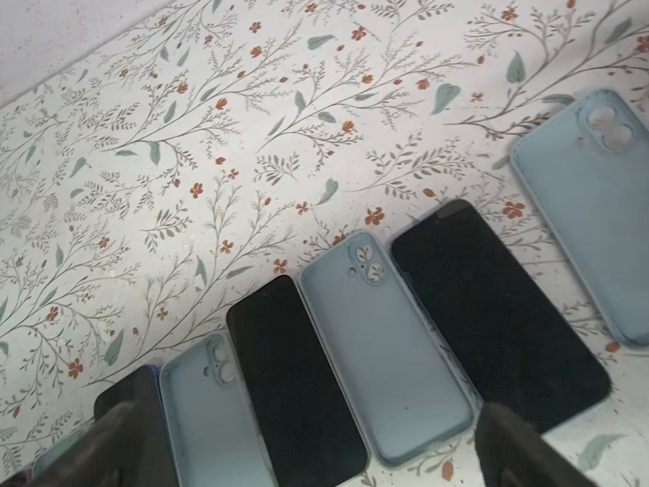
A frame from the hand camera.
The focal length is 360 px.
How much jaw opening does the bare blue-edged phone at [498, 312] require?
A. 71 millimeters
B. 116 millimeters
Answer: A
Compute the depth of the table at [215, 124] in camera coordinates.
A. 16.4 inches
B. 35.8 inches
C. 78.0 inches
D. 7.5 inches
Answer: A
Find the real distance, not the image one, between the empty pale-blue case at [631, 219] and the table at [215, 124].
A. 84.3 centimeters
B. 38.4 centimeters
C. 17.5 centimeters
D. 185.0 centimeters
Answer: B
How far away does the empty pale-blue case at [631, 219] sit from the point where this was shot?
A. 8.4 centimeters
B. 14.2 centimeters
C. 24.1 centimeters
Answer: C
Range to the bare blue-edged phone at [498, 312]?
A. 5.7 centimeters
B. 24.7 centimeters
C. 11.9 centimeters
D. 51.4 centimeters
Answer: B
